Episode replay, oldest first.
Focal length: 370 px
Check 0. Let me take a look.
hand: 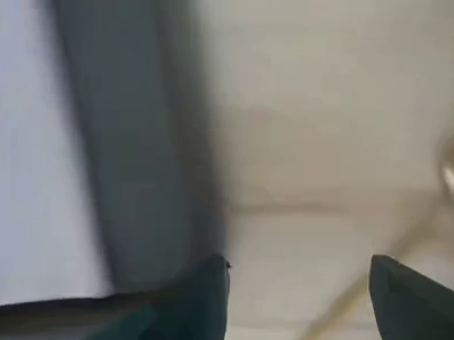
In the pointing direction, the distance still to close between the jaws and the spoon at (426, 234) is 4.8 in.
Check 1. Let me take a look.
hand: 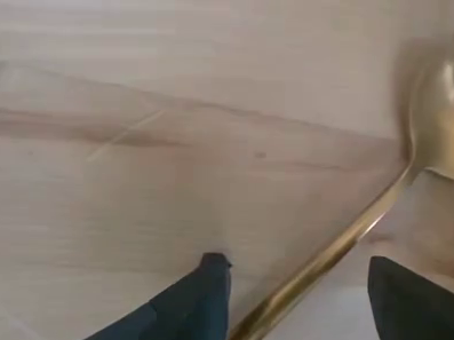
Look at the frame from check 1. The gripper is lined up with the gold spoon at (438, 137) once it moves 1.5 in to the right and 1.5 in up.
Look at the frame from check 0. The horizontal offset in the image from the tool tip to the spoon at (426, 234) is 3.6 in to the right.
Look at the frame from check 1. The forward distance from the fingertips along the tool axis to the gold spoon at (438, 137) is 0.3 in.
